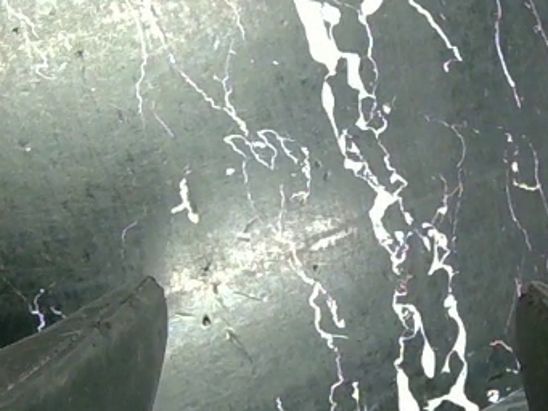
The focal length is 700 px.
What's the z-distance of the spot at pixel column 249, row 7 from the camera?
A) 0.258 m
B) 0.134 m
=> A
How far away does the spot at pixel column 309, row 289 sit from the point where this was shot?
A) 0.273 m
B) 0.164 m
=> A
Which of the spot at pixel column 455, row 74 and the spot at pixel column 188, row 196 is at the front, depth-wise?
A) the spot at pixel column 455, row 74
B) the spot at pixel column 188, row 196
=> B
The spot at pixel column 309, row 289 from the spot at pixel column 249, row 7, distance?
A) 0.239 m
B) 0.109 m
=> B
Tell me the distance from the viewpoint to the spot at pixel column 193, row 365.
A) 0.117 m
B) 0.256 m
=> B
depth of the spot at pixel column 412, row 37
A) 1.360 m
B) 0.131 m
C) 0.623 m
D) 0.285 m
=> D
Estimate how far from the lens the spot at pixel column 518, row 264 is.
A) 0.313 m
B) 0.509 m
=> A
